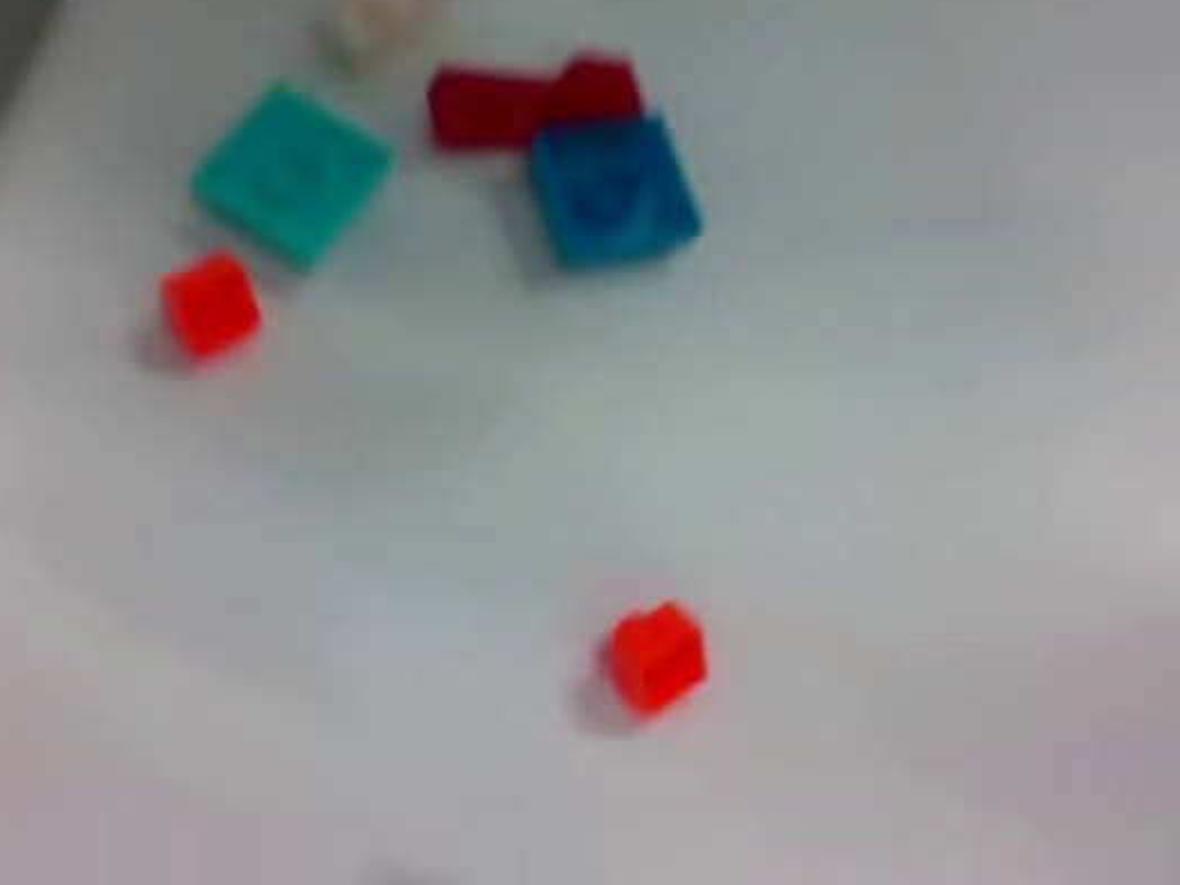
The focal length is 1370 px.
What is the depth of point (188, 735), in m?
0.25
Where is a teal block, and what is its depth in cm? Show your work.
Location: (287, 174)
Edges: (247, 239), (334, 110)
Size in pixels = √((334 − 247)² + (239 − 110)²) = 156 px
Real size ≈ 3.5 cm
Distance from the camera = focal length × real size / size in pixels = 1370 × 3.5 / 156 = 30.7 cm
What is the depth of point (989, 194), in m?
0.34
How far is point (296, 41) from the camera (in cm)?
32.3
